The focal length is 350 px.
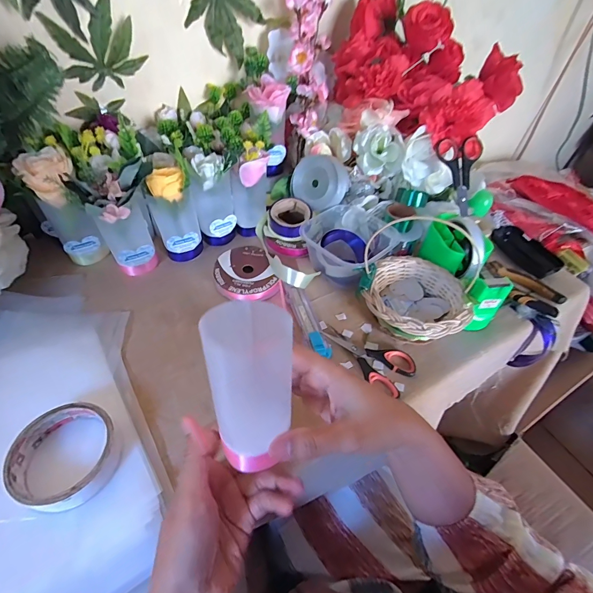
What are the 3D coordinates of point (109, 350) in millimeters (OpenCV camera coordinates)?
(-217, 62, 406)

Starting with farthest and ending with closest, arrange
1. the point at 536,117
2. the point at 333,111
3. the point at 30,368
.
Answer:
1. the point at 536,117
2. the point at 333,111
3. the point at 30,368

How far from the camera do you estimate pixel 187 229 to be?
20.28 inches

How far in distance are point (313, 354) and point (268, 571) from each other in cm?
33.4

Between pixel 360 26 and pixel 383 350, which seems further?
pixel 360 26

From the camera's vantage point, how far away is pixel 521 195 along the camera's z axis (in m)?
0.96

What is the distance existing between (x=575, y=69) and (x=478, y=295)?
3.497 ft

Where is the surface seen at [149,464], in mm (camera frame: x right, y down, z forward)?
(-136, 156, 326)

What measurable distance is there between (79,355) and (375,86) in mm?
537

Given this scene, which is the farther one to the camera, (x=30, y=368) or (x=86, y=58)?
(x=86, y=58)

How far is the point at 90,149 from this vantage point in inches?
17.05

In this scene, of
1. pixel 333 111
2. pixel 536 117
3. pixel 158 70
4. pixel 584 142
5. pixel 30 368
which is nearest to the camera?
pixel 30 368

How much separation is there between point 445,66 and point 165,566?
2.186 ft

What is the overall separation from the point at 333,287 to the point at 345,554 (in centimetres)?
32.6

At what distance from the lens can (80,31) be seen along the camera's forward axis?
0.42 metres

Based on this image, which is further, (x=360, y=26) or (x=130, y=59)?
(x=360, y=26)

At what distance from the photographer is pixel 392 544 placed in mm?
409

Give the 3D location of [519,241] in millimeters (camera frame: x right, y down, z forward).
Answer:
(373, -93, 585)

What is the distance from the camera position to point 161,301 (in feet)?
1.54

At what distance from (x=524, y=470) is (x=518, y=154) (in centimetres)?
106.2

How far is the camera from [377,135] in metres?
0.52

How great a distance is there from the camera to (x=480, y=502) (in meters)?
0.30

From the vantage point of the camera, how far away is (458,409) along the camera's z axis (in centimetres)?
73.9
